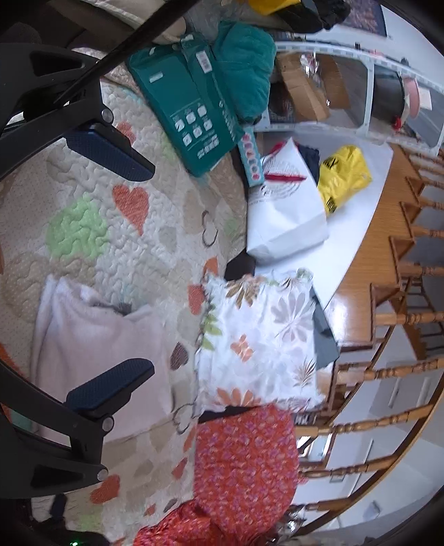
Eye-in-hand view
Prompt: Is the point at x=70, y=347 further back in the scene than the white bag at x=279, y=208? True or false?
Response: False.

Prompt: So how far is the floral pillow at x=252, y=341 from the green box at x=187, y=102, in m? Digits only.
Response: 0.631

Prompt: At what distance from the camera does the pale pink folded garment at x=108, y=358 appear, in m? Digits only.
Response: 0.228

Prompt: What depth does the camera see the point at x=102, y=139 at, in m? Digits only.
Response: 0.061

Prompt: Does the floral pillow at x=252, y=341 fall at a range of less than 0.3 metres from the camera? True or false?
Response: False.

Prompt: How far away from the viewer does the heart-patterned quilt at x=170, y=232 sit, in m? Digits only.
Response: 0.430

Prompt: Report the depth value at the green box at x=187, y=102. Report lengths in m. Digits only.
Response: 0.329

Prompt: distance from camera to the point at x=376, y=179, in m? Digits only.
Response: 0.901

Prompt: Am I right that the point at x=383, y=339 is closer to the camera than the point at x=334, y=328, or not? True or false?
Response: False.

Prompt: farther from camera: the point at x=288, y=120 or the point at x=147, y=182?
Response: point at x=288, y=120

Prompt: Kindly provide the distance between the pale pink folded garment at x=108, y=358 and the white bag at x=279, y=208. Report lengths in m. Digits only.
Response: 0.674

